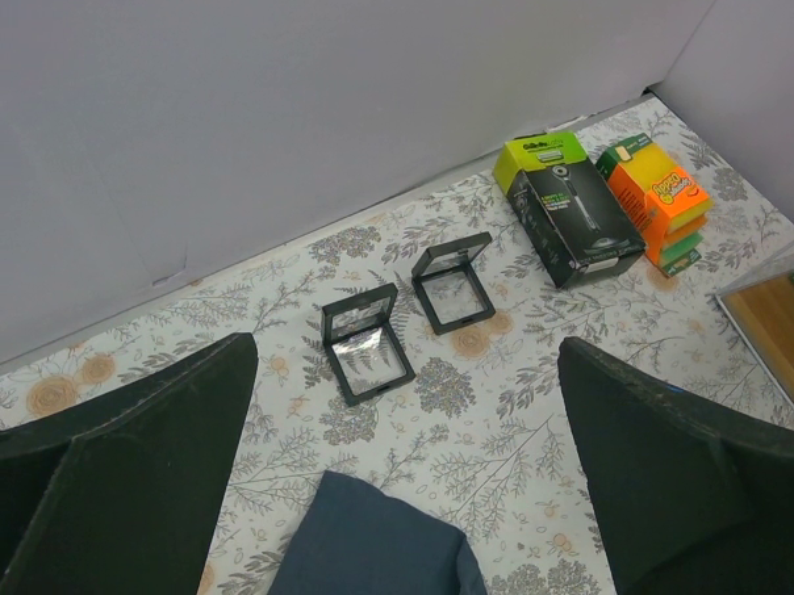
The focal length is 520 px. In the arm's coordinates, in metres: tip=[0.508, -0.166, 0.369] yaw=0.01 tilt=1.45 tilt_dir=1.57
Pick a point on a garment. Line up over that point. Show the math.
Garment: pixel (360, 543)
Where the gripper would land: (348, 512)
Gap right in the picture: about 0.011 m
Gap up in the picture: about -0.020 m
Picture right, in the arm's axes = (cos(yaw), sin(yaw)) = (cos(0.01), sin(0.01)) = (1.000, 0.010)
Picture up, in the arm's axes = (-sin(yaw), cos(yaw)) = (-0.010, 1.000)
Move = gap right * picture right + gap up * picture up = 0.011 * (1.000, 0.010) + (-0.020) * (-0.010, 1.000) = (0.011, -0.020) m
Goal = tip + move = (0.508, -0.166) + (0.011, -0.020) = (0.519, -0.186) m
Distance to move = sqrt(0.011^2 + (-0.020)^2) = 0.023 m
Lined up to begin with (within 0.02 m)? 0.023 >= 0.02, so no
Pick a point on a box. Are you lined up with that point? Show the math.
Box: pixel (585, 241)
Where the gripper would land: (348, 512)
Gap right in the picture: about 0.201 m
Gap up in the picture: about 0.233 m
Picture right, in the arm's axes = (cos(yaw), sin(yaw)) = (cos(0.01), sin(0.01)) = (1.000, 0.010)
Picture up, in the arm's axes = (-sin(yaw), cos(yaw)) = (-0.010, 1.000)
Move = gap right * picture right + gap up * picture up = 0.201 * (1.000, 0.010) + 0.233 * (-0.010, 1.000) = (0.199, 0.235) m
Goal = tip + move = (0.508, -0.166) + (0.199, 0.235) = (0.707, 0.069) m
Distance to move = sqrt(0.199^2 + 0.235^2) = 0.308 m
Lined up (within 0.02 m)? 0.308 >= 0.02, so no
